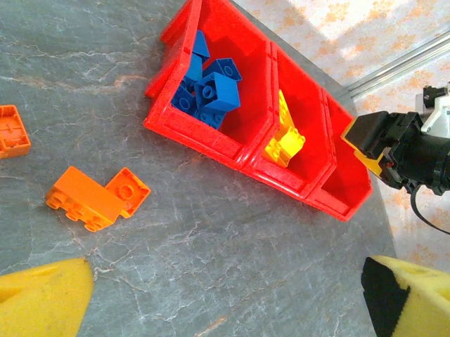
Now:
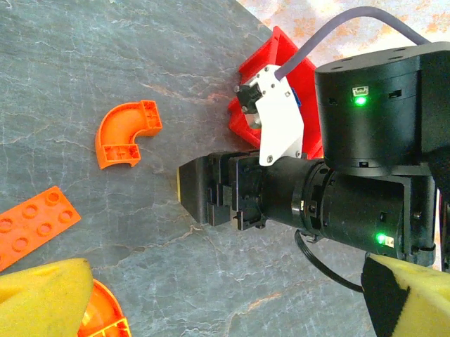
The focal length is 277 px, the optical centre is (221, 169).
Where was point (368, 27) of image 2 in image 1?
out of view
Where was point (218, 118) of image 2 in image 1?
[131, 109]
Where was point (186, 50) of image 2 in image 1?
[77, 16]
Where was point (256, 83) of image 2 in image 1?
moved
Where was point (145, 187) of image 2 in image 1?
[14, 234]
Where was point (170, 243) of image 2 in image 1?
hidden
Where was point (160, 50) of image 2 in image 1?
[31, 21]
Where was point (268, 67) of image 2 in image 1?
moved
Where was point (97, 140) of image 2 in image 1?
out of view
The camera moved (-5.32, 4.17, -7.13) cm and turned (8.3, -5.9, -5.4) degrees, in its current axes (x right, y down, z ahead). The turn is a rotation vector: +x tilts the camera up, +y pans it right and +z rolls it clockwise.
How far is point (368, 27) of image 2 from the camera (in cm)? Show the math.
Same point in image 1: out of view, so can't triangulate
Depth ~ 59.5 cm
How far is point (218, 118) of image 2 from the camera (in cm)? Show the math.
Same point in image 1: (131, 109)
Lens distortion: small
With the camera's turn undone = (131, 109) rotated by (-8.3, 5.9, 5.4) degrees = (167, 145)
Shift in x = 167 - 218 = -51 px
Pixels from centre = 167 - 221 = -54 px
Depth = (focal length * move right - pixels from centre * move ahead) / shift = (277 * (-5.32) - (-54) * (-7.13)) / (-51) = (-1473.64 - 385.02) / (-51) = -1858.66 / (-51) = 36.4 cm
